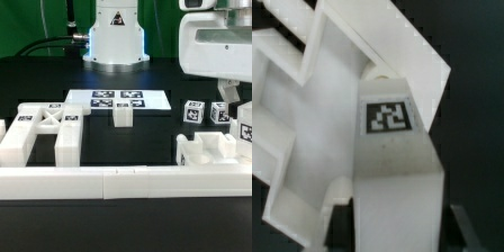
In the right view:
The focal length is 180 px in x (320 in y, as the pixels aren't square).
The picture puts the surface at 471,88 at a depth of 179 millimetres.
Looking through the camera, the surface at 308,125 is about 170 millimetres away.
Depth-wise, of the surface at 424,175 and the surface at 315,188, the nearer is the surface at 424,175.
The surface at 304,125 lies at roughly 169 millimetres from the camera.
The distance from the camera to the surface at 306,213 is 177 millimetres.
Judging by eye, the surface at 340,201 is 161 millimetres from the camera.
The distance of the surface at 304,125 from the surface at 424,175 is about 136 millimetres.
